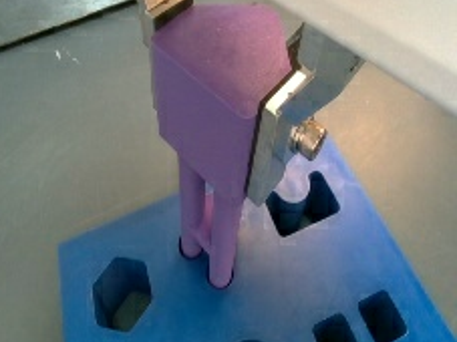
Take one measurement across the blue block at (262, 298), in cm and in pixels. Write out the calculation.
True span ~ 23.9 cm
Endpoints: (63, 298), (427, 298)
Apparent span = 427 - 63 = 364 px
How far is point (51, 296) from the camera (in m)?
0.271
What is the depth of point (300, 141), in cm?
11.7
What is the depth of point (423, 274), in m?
0.256
